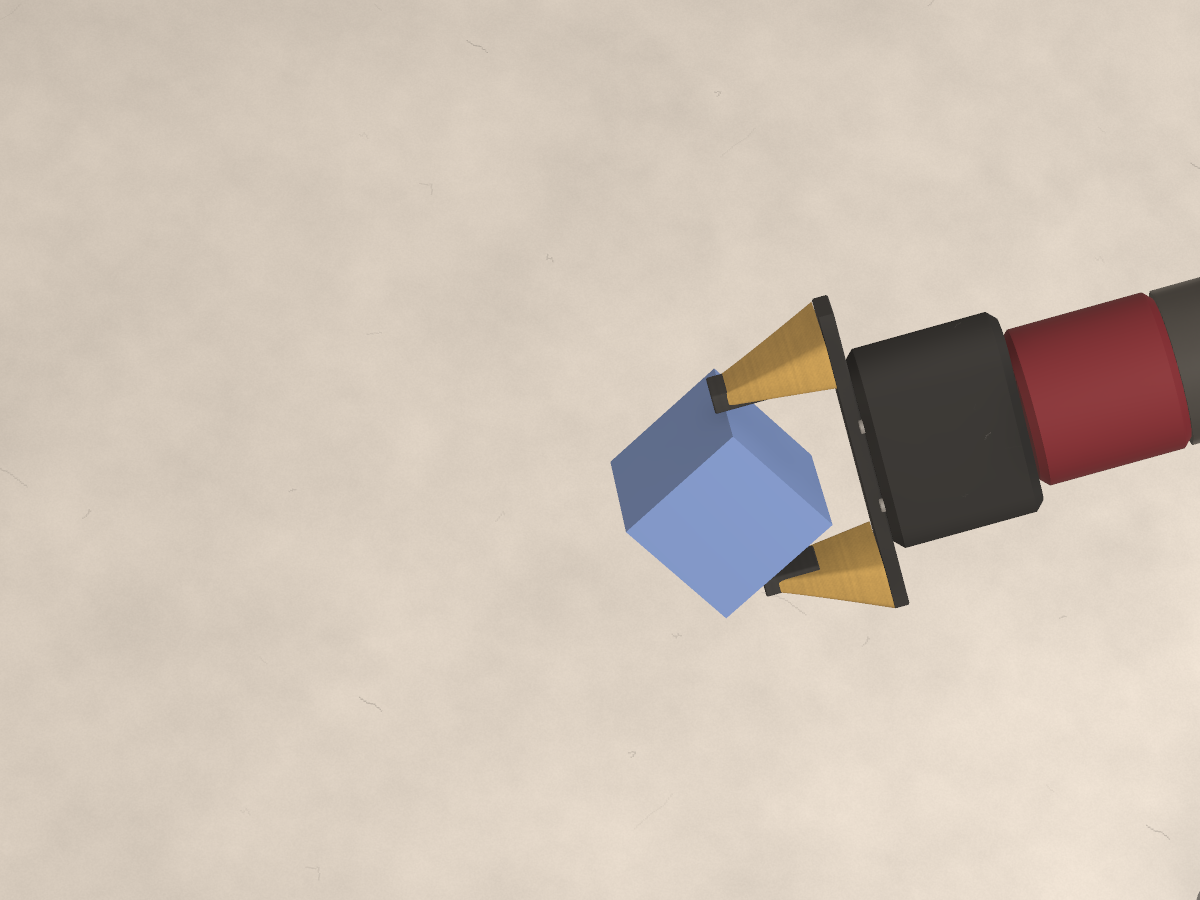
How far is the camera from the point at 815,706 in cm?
179.2

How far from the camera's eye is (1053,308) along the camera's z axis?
6.216ft

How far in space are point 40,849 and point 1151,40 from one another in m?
0.605

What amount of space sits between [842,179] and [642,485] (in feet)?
0.973

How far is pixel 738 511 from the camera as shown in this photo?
5.397 feet

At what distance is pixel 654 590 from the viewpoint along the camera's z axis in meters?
1.808

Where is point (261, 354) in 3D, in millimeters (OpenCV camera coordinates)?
(-136, -38, 1838)

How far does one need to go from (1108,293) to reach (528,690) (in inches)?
12.26

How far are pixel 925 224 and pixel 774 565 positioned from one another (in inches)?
11.54

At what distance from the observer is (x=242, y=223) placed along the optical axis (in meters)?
1.867

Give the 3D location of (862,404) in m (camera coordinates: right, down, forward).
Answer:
(0.094, -0.016, 1.646)

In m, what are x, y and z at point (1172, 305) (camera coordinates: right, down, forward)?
(0.206, -0.052, 1.648)

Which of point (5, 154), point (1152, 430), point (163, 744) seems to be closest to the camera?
point (1152, 430)

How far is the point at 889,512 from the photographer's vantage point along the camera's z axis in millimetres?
1669

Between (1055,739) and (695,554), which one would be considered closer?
(695,554)

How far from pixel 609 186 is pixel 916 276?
133mm

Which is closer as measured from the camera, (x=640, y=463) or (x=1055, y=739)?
(x=640, y=463)

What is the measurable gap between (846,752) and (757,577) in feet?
0.491

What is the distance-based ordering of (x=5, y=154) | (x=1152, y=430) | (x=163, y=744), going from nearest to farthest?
(x=1152, y=430) < (x=163, y=744) < (x=5, y=154)

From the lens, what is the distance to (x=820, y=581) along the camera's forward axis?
66.11 inches

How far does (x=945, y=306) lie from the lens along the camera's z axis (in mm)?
1889

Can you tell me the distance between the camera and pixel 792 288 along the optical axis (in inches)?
74.17
